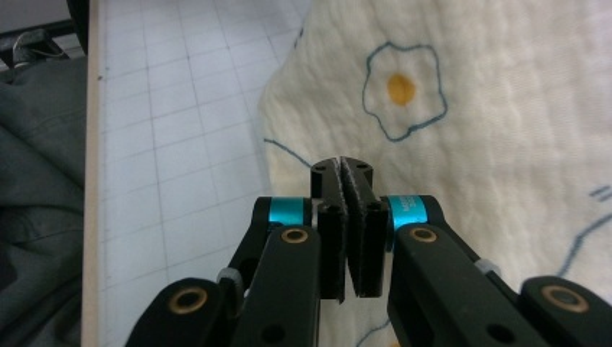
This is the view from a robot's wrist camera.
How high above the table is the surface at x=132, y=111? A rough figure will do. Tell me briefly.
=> Its height is 0.00 metres.
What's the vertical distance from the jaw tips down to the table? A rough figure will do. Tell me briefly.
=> The drop is 0.02 metres.
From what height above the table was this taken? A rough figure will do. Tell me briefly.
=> The camera is at 0.12 metres.
